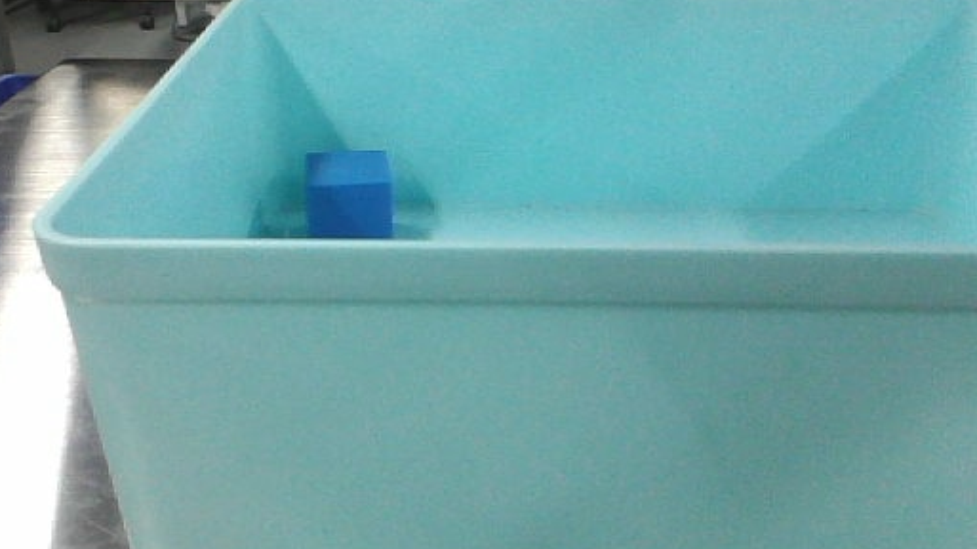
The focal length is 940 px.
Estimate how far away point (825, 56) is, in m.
0.408
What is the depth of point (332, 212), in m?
0.380
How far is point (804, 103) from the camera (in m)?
0.416
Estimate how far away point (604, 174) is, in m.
0.426
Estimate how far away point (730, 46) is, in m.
0.407
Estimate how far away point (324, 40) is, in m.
0.413
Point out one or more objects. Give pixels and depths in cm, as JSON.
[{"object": "blue foam cube", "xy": [351, 193], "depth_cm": 37.6}]
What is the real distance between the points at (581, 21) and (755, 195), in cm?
11.5
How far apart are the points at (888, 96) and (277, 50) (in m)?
0.270
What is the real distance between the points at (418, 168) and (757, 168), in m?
0.154
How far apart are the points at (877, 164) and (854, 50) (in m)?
0.055
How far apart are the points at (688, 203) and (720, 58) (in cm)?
6.7
